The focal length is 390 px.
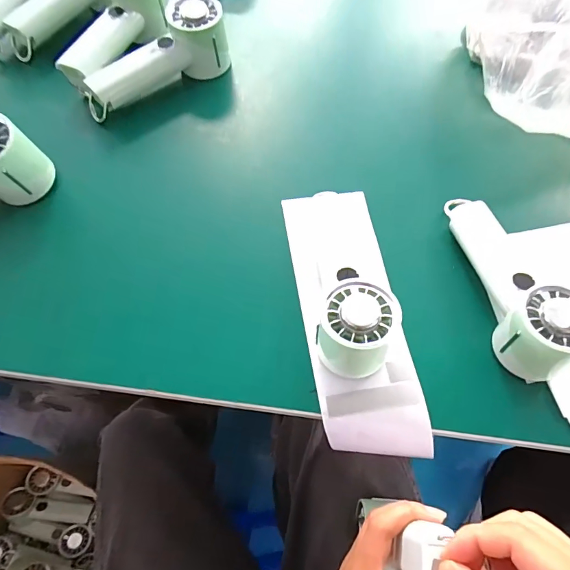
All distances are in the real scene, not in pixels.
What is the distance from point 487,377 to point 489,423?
40mm

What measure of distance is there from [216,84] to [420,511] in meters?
0.532

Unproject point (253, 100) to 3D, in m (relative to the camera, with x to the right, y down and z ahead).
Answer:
(-0.041, -0.246, 0.543)

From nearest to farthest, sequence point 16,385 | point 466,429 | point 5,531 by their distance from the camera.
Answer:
point 466,429, point 5,531, point 16,385

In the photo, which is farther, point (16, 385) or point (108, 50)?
point (16, 385)

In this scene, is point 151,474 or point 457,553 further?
point 151,474

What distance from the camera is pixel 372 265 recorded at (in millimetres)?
388

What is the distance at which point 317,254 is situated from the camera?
0.392 meters

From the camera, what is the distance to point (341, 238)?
40.2 centimetres

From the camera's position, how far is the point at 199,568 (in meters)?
0.416

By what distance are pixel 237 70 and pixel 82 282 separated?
0.378m

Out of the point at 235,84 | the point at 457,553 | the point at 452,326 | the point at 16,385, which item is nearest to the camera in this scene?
the point at 457,553

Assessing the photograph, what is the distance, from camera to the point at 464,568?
0.203 m

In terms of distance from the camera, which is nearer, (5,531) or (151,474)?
(151,474)

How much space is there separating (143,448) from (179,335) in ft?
0.795

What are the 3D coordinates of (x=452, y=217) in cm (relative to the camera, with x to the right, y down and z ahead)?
(17.2, -6.9, 39.3)

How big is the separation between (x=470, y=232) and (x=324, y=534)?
34.6 centimetres

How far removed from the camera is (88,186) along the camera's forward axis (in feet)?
1.588

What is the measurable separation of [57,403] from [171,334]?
374 millimetres

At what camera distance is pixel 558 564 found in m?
0.175

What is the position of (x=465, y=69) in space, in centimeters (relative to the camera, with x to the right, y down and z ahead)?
(24.7, -29.1, 53.5)

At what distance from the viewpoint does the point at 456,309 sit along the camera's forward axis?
0.368 meters

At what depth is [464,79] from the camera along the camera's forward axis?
535mm
